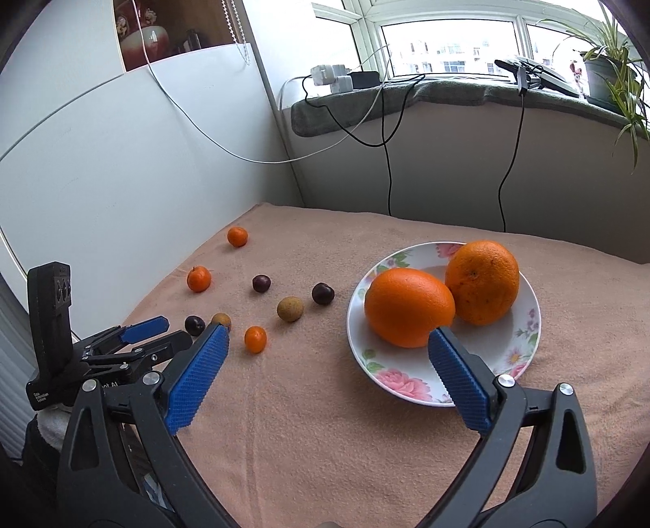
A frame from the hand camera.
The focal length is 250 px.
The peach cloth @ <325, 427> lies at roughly 16.7 centimeters from the camera.
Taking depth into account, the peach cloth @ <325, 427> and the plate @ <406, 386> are 7.3 centimeters apart.
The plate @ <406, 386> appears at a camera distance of 15.8 centimeters.
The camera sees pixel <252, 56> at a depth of 42.7 centimeters.
